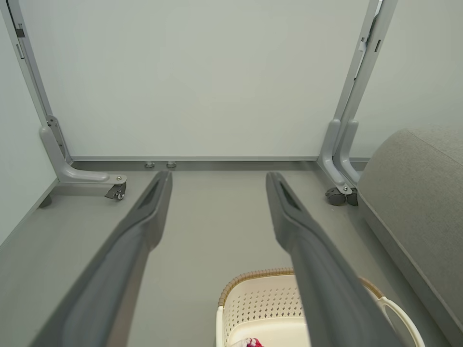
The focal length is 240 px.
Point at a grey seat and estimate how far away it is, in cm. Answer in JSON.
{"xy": [440, 184], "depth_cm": 44.9}
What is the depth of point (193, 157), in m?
0.880
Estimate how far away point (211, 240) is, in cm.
66.6
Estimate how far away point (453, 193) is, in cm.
42.3
